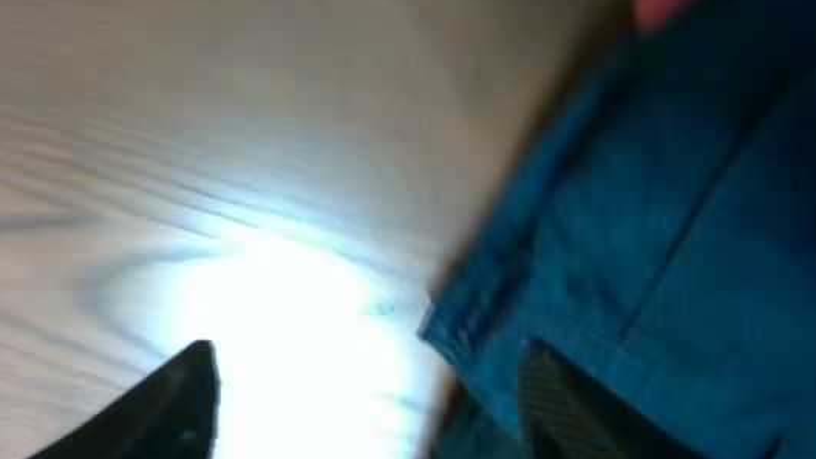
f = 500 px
Question for the scene: gripper goes 72mm ahead in its facing direction — is the navy garment at (666, 258) still beyond it? -> Yes.
Estimate how far the navy garment at (666, 258) sits to the left or right of the gripper tips. Give it in mm. -> 127 right
